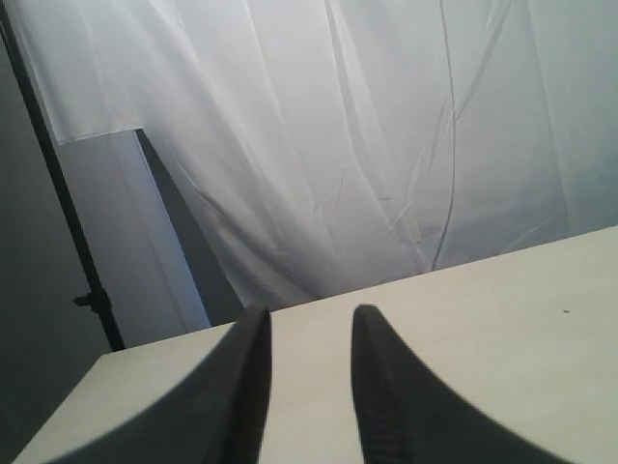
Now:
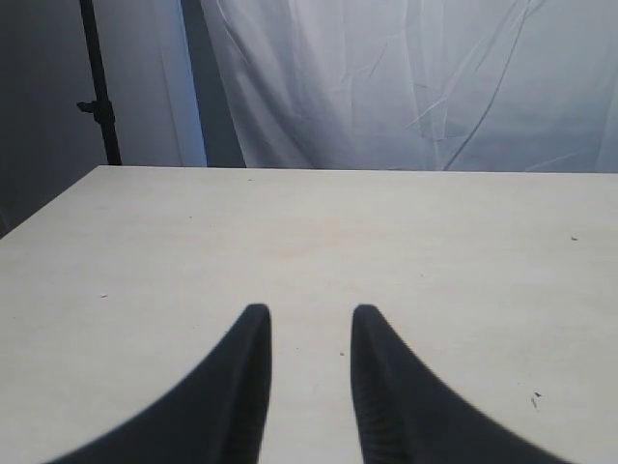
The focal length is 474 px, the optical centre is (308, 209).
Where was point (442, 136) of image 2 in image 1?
[420, 237]
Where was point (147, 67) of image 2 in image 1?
[135, 246]
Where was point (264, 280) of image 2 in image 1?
[280, 436]
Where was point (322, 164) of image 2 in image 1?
[317, 291]
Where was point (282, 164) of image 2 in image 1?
[281, 301]
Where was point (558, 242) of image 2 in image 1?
[553, 315]
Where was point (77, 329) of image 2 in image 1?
out of view
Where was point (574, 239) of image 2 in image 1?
[567, 308]
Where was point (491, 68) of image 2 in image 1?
[441, 168]
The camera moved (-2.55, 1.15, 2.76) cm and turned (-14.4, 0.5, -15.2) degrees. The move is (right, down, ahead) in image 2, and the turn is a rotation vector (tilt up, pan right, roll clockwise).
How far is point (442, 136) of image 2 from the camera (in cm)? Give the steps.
Match in image 1: (420, 237)
Lens distortion: small
Without the rotation = (420, 237) rotated by (14.4, -0.5, 15.2) degrees = (421, 147)
Disparity in x = 421 − 442 = -21 px
Pixels from centre = 421 − 308 = 113 px
Depth = (focal length × move right − pixels from centre × move ahead) ÷ disparity = (474 × (-2.55) − 113 × 2.76) ÷ (-21) = (-1208.7 − 311.88) ÷ (-21) = -1520.58 ÷ (-21) = 72.4 cm
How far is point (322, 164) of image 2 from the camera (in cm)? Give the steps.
Match in image 1: (317, 291)
Lens distortion: small
Without the rotation = (317, 291) rotated by (14.4, -0.5, 15.2) degrees = (307, 171)
Disparity in x = 307 − 322 = -15 px
Pixels from centre = 307 − 308 = -1 px
Depth = (focal length × move right − pixels from centre × move ahead) ÷ disparity = (474 × (-2.55) − (-1) × 2.76) ÷ (-15) = (-1208.7 − (-2.76)) ÷ (-15) = -1205.94 ÷ (-15) = 80.4 cm
